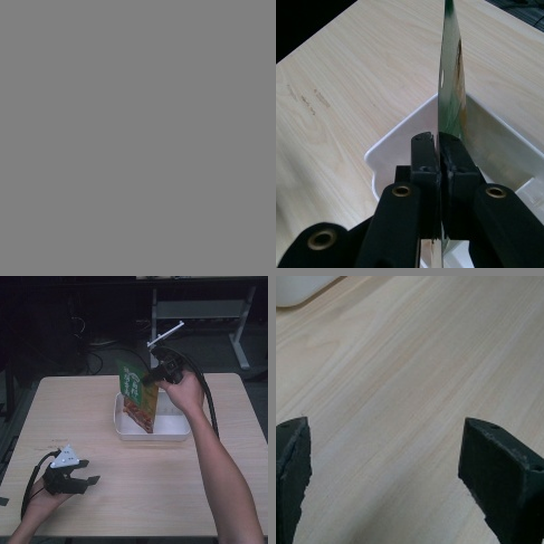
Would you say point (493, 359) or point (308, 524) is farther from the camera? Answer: point (493, 359)
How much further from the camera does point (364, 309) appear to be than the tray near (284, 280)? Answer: 3.2cm
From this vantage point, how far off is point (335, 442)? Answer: 16.2cm
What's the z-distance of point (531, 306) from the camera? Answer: 25.3cm
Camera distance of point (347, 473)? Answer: 15.4cm
